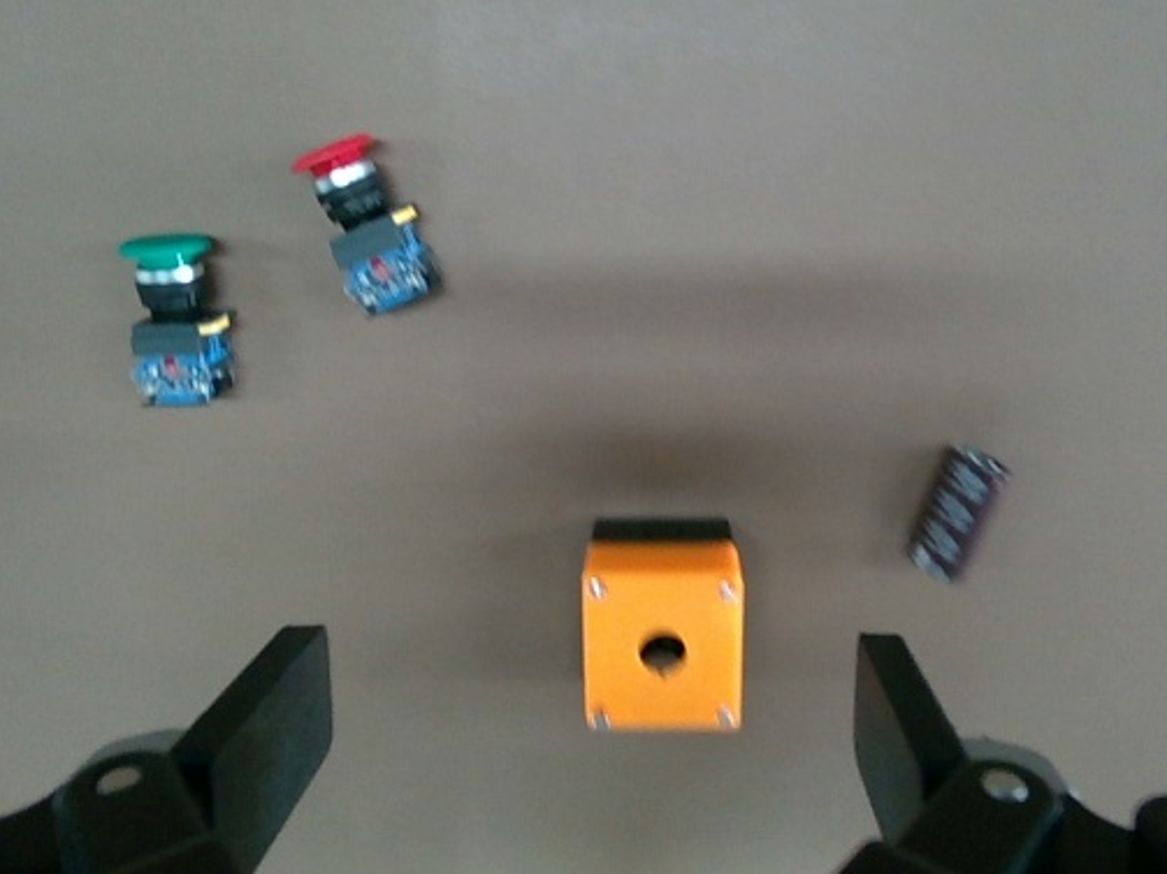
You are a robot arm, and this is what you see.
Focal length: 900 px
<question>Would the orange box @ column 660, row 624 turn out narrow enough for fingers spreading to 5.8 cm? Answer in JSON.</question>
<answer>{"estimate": false}</answer>
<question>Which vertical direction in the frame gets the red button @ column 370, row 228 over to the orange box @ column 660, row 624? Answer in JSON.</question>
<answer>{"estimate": "down"}</answer>
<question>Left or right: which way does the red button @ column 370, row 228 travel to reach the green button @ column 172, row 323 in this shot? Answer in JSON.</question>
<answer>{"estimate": "left"}</answer>
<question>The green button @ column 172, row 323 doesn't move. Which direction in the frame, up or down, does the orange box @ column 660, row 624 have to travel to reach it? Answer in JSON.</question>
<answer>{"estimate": "up"}</answer>
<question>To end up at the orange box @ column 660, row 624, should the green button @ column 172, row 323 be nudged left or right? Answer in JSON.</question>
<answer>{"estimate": "right"}</answer>
